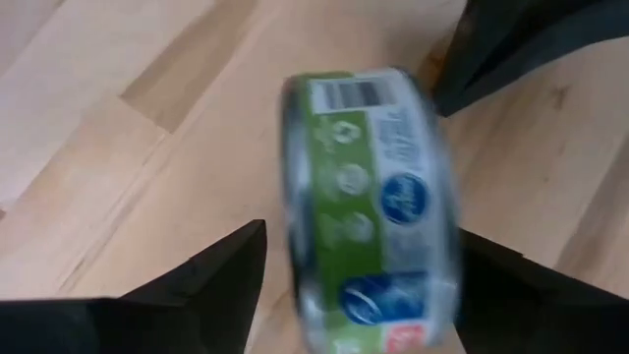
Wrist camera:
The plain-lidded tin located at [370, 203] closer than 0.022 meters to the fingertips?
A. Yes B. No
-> B
